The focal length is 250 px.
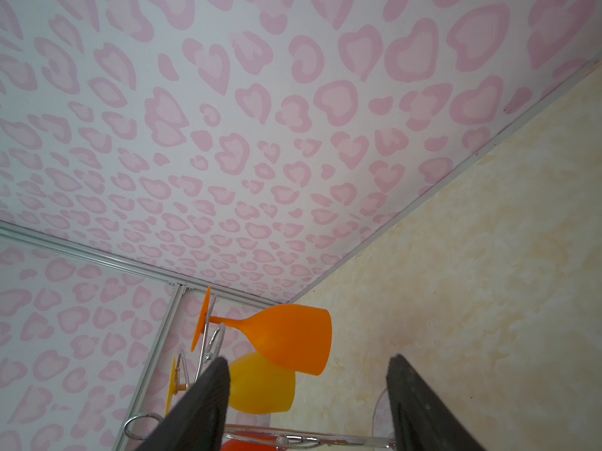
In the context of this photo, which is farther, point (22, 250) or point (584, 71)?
point (22, 250)

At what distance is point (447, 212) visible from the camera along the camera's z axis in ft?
1.432

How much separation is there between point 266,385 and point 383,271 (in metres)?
0.315

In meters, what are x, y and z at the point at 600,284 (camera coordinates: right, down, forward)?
(0.297, 0.055, 0.243)

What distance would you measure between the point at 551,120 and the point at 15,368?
1226 mm

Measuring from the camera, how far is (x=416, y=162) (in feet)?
1.563

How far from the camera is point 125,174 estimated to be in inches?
23.50

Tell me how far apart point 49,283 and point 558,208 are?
1182mm

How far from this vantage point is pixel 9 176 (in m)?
0.635

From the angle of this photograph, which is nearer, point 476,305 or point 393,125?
point 476,305

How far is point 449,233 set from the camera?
41.9cm

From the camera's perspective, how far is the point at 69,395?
27.00 inches

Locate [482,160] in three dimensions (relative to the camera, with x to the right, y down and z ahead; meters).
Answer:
(0.297, -0.099, 0.407)

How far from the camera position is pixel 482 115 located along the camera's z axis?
398mm

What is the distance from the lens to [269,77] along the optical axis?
39.7 centimetres

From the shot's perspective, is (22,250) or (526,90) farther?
(22,250)

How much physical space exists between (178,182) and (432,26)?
21.62 inches
